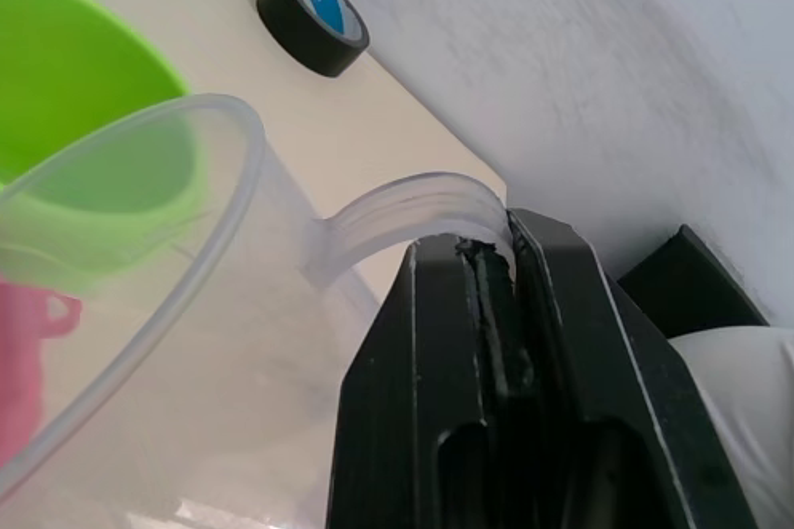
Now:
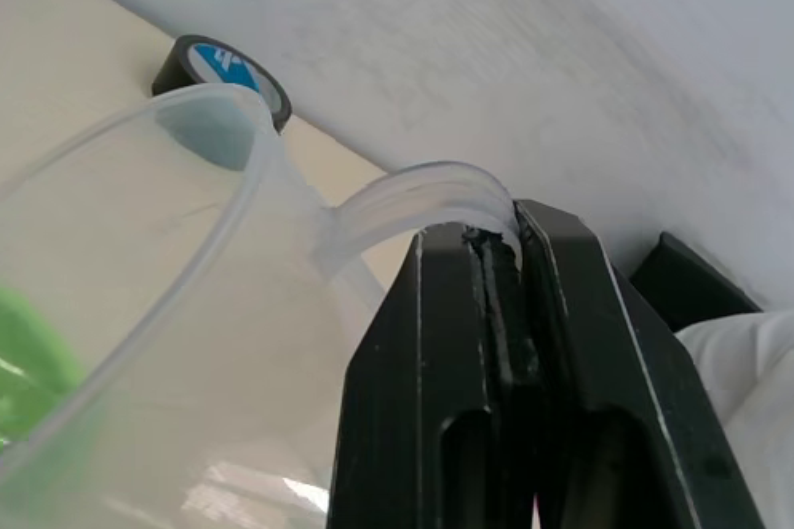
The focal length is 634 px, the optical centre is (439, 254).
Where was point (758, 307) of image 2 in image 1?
[763, 319]
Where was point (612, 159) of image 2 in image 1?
[647, 147]
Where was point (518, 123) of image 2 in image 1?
[566, 98]
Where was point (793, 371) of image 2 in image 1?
[776, 364]
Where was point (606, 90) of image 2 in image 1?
[652, 81]
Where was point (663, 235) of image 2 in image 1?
[683, 228]
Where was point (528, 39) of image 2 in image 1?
[588, 21]
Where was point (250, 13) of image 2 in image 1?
out of view
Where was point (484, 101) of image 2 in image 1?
[539, 72]
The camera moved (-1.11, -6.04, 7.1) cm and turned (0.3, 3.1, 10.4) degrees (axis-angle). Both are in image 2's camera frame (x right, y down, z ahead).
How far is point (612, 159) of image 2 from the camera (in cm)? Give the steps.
Same point in image 1: (647, 147)
Lens distortion: small
Without the rotation = (647, 147) rotated by (-0.3, -3.1, -10.4) degrees = (588, 120)
Parallax in y = 120 - 159 = -39 px
Pixels from centre = 120 - 254 = -134 px
Depth = (focal length · move down - pixels from centre · move ahead) / parallax = (634 · (-6.04) - (-134) · 7.1) / (-39) = (-3829.36 - (-951.4)) / (-39) = -2877.96 / (-39) = 73.8 cm
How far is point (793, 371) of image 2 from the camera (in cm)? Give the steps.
Same point in image 1: (776, 364)
Lens distortion: small
Without the rotation = (776, 364) rotated by (-0.3, -3.1, -10.4) degrees = (748, 306)
Parallax in y = 306 - 371 = -65 px
Pixels from centre = 306 - 254 = 52 px
Depth = (focal length · move down - pixels from centre · move ahead) / parallax = (634 · (-6.04) - 52 · 7.1) / (-65) = (-3829.36 - 369.2) / (-65) = -4198.56 / (-65) = 64.6 cm
